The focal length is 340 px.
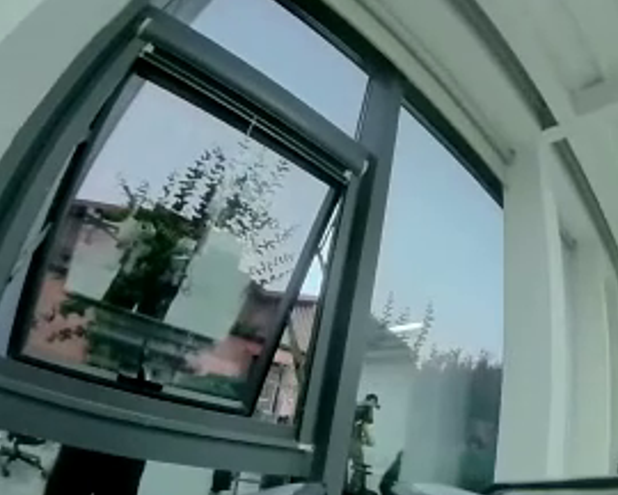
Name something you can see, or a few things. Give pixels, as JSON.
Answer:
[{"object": "sash rail", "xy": [140, 399]}]

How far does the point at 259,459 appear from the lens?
2.150 ft

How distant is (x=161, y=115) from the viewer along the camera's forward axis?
0.86 m

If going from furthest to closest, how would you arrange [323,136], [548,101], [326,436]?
[548,101] > [323,136] > [326,436]

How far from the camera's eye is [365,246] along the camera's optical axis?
925 millimetres

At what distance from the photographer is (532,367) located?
111.2cm

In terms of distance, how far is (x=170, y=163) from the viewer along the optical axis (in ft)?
2.81

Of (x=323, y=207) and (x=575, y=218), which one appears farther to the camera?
(x=575, y=218)

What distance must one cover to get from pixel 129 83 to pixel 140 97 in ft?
0.14

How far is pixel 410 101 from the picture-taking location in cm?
141.8

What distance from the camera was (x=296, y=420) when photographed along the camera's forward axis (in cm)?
73.1

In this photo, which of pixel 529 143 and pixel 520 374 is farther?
pixel 529 143

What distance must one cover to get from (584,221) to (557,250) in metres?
0.94

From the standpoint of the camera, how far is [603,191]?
1.82 m

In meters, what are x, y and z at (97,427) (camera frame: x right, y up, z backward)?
(-0.384, -0.299, -0.517)

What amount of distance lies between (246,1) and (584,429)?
2736 millimetres

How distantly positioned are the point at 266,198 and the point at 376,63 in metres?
0.91

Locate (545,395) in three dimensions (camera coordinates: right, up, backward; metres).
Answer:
(0.875, -0.525, -1.019)
